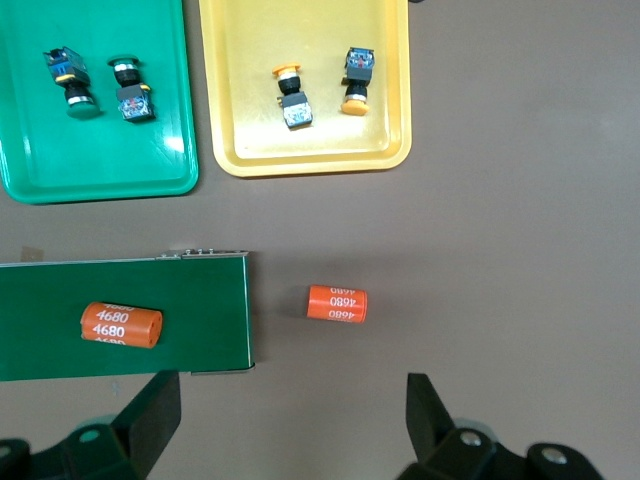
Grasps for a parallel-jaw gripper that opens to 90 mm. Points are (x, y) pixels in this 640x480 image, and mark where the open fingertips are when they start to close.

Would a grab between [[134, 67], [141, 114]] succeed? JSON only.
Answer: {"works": false, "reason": "too_narrow"}

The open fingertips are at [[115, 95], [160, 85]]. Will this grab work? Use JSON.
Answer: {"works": true}

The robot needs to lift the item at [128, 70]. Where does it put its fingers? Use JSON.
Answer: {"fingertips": [[116, 117], [153, 69]]}

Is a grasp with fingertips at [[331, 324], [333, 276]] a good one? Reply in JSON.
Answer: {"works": true}

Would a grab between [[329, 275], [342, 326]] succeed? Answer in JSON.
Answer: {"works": true}

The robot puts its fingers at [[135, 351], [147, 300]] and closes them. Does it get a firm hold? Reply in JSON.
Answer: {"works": true}

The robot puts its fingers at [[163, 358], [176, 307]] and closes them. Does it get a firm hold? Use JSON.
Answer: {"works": false, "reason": "misses"}

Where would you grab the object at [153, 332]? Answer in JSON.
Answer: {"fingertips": [[119, 347], [126, 299]]}

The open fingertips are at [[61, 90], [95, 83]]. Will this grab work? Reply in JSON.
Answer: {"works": true}

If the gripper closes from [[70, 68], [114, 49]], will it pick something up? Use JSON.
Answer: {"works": false, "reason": "finger_hits_object"}

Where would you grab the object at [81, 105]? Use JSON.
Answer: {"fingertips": [[58, 91], [98, 82]]}

